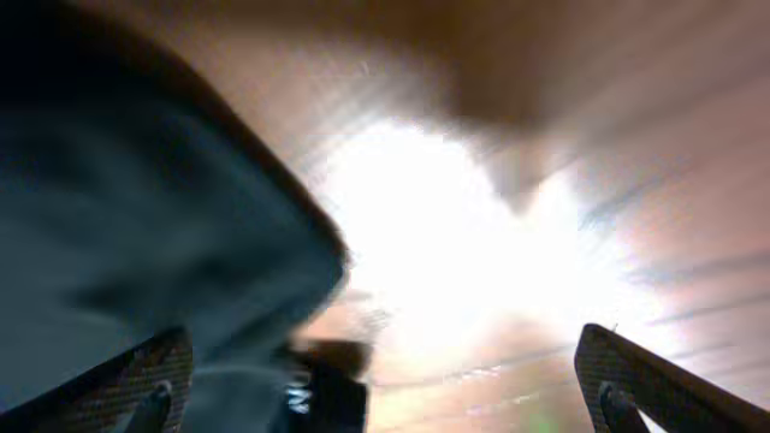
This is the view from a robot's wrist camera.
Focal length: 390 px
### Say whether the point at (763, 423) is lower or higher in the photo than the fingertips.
Lower.

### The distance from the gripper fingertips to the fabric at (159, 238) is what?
Approx. 0.078 m.

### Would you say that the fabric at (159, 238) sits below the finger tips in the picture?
No.

